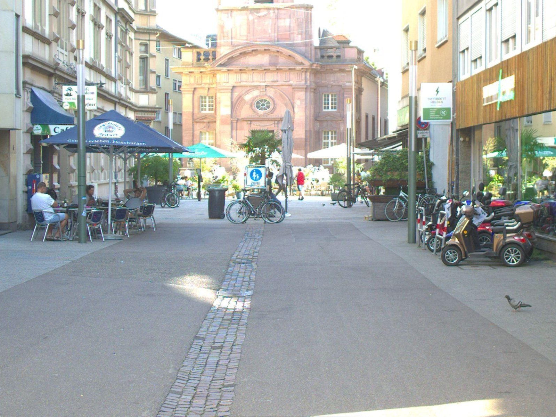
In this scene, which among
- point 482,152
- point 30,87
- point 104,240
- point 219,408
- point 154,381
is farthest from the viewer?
point 482,152

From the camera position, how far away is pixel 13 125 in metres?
28.1

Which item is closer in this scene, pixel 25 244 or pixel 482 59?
pixel 25 244

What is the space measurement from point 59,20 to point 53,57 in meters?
2.23

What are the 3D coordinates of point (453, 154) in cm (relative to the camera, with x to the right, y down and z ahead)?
(543, -167, 3696)

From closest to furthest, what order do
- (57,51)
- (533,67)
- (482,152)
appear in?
(533,67)
(482,152)
(57,51)

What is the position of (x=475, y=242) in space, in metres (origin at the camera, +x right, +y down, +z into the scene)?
(3.32, 0.57, 20.11)

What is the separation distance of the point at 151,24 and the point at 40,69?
26.0m

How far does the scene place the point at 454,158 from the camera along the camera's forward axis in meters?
37.0

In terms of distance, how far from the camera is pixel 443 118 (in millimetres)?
31246

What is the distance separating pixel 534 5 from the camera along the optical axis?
75.8 ft

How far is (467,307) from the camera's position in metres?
14.6

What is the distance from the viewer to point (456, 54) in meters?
33.9

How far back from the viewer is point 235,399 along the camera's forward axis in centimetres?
849

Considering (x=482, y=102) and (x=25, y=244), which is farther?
(x=482, y=102)

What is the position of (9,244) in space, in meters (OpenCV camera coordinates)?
(-5.71, 0.76, 25.22)

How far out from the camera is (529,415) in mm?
7802

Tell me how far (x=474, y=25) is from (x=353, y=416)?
23.7m

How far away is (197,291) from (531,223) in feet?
20.4

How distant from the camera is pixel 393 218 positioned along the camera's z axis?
37.6 m

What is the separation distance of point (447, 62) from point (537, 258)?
16598mm

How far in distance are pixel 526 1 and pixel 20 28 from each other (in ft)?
39.1

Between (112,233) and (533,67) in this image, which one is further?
(112,233)
